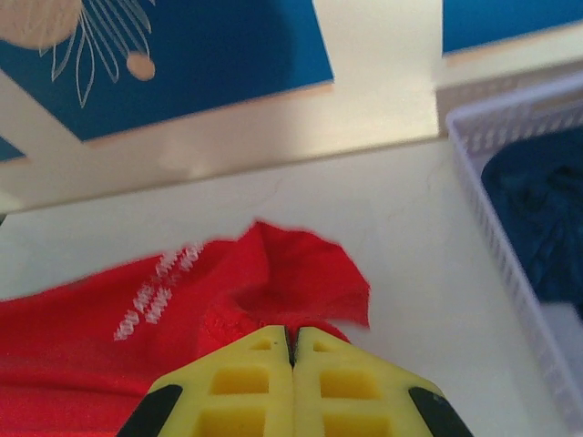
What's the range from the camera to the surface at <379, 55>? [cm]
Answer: 40.8 cm
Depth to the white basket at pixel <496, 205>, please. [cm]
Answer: 36.1 cm
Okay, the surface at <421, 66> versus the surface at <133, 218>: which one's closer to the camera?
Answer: the surface at <421, 66>
